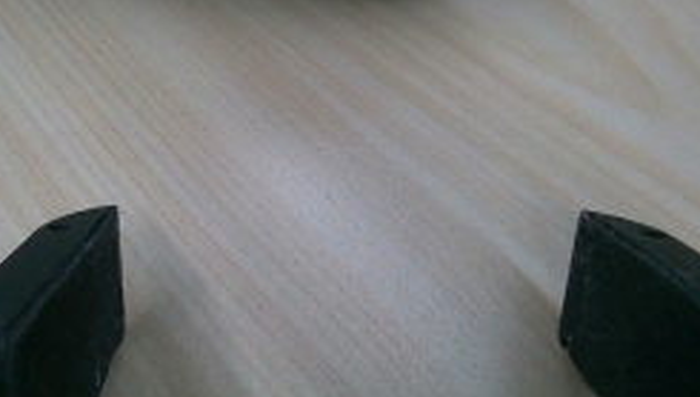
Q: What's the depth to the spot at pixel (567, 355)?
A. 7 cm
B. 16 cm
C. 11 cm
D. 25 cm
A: C
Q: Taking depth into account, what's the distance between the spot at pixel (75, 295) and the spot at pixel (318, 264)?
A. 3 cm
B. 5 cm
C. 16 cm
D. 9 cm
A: B
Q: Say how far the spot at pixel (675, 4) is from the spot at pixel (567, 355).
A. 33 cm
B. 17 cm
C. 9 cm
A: C
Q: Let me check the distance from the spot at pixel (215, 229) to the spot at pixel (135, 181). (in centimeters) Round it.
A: 2 cm
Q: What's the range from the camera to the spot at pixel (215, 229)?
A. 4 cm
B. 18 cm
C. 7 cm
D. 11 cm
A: D
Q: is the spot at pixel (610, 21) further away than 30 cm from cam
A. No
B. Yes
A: A
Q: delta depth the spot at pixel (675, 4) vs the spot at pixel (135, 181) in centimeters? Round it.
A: 4 cm
